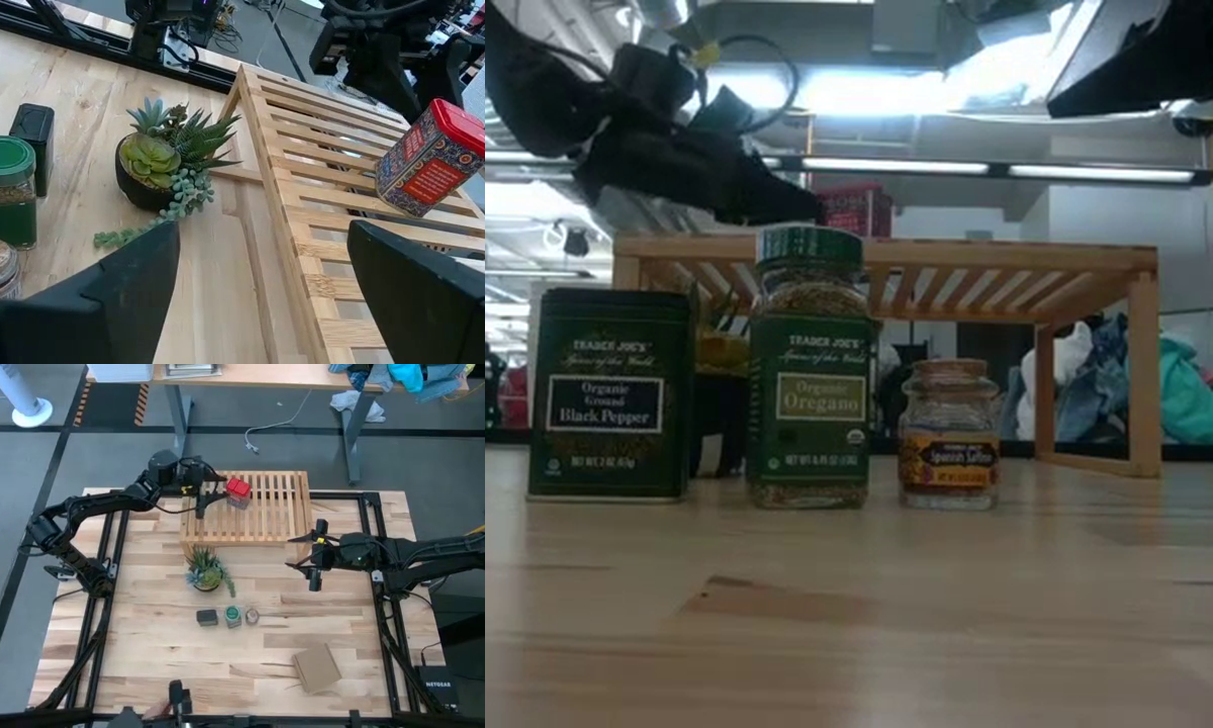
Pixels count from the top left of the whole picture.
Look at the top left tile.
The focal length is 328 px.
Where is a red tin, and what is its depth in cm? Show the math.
Pixel: (436, 156)
Edges: (403, 136), (460, 186)
Apparent size = √((460 - 403)² + (186 - 136)²) = 76 px
Real size ≈ 5.8 cm
Depth = focal length · real size / apparent size = 328 · 5.8 / 76 = 25.0 cm
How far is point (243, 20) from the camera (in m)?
3.541
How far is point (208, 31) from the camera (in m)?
2.550
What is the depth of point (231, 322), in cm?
33.4
